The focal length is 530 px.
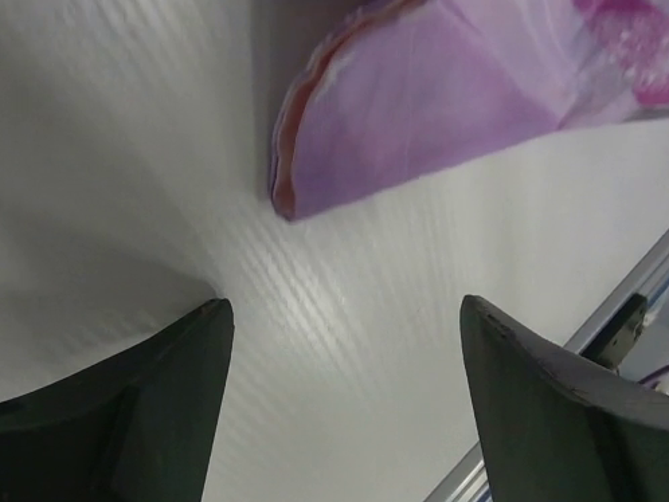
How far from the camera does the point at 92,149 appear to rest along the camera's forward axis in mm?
100

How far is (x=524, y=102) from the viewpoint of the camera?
18.5 centimetres

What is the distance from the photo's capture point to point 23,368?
0.367ft

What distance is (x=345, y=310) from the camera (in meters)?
0.176

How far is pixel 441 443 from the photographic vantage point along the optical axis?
0.967ft

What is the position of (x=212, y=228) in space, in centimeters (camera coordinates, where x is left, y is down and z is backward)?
(2.9, -0.5, -12.6)

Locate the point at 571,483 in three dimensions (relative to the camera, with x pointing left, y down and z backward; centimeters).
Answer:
(-3.4, 3.4, -7.6)

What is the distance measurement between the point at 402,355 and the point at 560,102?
119 mm

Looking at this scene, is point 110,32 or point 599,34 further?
point 599,34

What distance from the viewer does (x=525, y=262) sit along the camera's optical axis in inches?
10.15

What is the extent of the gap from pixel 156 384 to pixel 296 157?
64 mm

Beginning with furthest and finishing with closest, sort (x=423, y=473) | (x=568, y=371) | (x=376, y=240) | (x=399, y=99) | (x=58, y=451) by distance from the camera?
(x=423, y=473) → (x=376, y=240) → (x=399, y=99) → (x=568, y=371) → (x=58, y=451)

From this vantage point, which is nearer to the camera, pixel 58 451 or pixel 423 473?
pixel 58 451

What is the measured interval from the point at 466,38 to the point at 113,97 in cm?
10.3

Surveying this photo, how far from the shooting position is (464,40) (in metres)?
0.153

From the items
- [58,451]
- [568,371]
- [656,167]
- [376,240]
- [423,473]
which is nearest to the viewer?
[58,451]

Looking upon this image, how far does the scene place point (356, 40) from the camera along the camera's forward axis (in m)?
0.128

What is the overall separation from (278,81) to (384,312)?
3.91 inches

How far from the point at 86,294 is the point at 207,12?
0.064 metres

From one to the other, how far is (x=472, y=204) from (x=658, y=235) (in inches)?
11.43

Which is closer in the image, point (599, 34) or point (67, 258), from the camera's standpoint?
point (67, 258)

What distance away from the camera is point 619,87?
20.4cm

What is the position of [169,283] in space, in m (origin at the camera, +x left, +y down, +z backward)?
(0.039, 0.008, -0.126)
